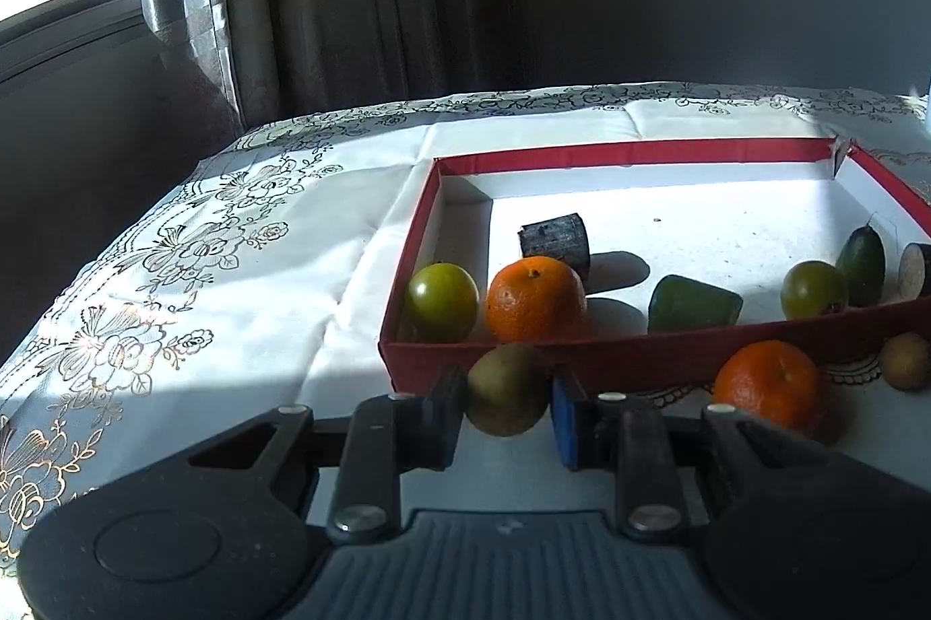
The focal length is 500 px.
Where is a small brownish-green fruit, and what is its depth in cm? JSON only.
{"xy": [508, 389], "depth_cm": 12.7}
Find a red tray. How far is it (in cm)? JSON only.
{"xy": [658, 359], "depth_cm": 18.1}
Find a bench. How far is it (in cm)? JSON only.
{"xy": [254, 298], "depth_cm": 27.4}
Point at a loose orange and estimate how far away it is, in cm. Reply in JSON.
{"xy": [769, 386], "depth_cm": 15.2}
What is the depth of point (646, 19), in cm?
114.9
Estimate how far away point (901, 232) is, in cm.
26.2
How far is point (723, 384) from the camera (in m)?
0.17
